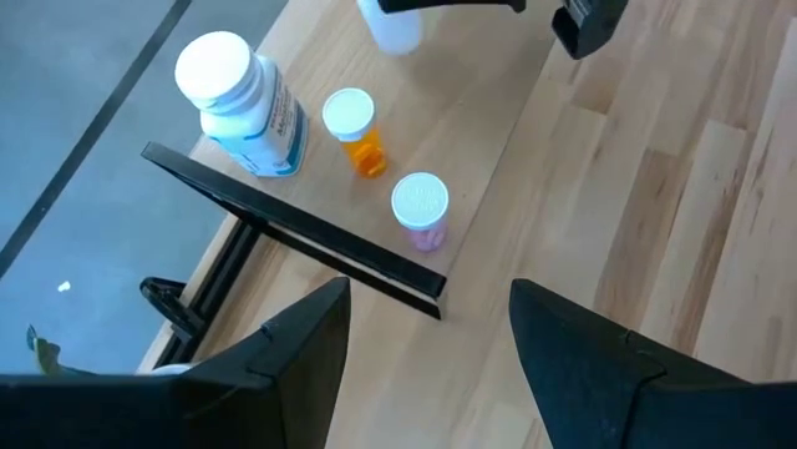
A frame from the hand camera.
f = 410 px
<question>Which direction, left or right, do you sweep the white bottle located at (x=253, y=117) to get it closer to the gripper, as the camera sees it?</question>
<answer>Right</answer>
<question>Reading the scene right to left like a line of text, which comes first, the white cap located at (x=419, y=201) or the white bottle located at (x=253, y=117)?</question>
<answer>The white cap</answer>
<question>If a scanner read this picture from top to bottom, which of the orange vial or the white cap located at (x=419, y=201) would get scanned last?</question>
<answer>The white cap</answer>
